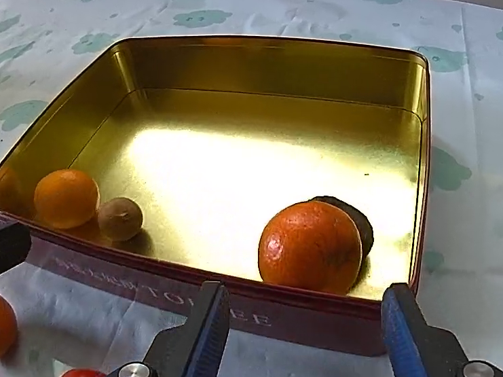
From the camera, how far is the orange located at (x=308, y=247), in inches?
5.8
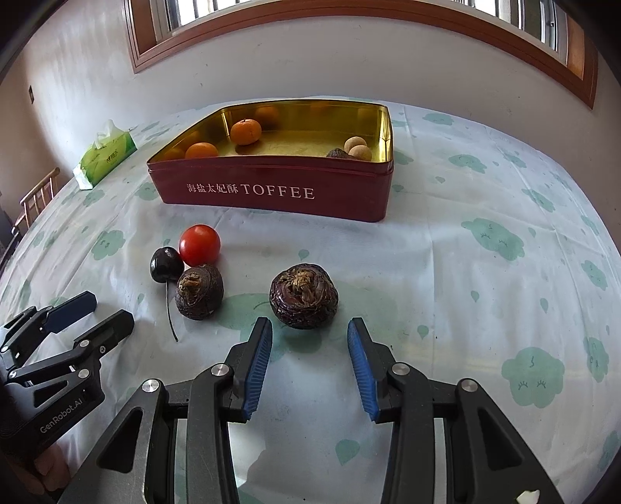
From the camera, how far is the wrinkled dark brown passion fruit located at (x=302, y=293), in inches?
4.6
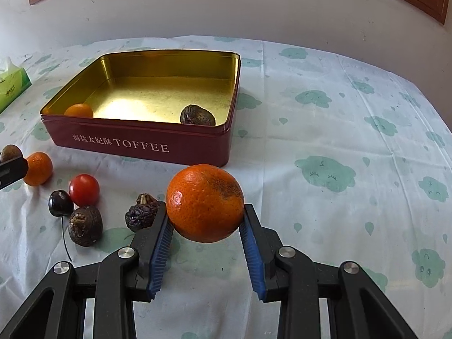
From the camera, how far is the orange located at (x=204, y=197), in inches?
3.9
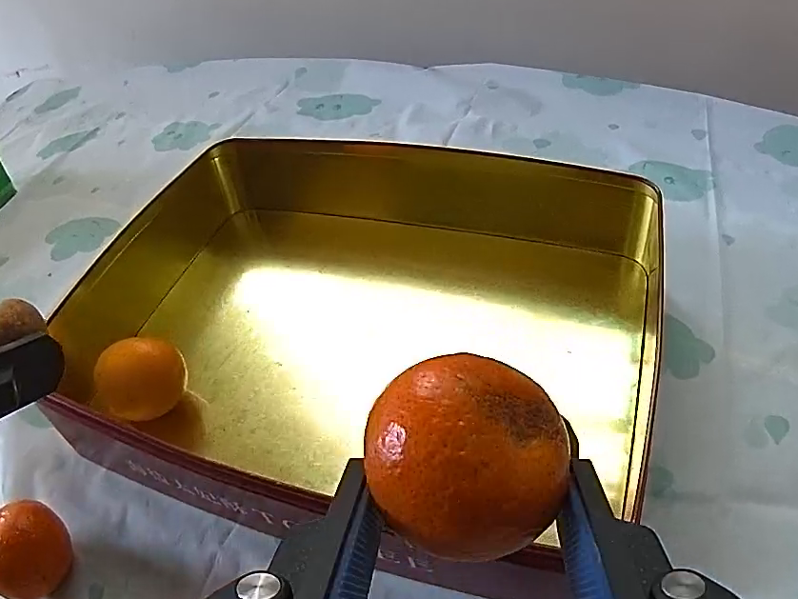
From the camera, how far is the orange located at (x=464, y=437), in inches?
3.9
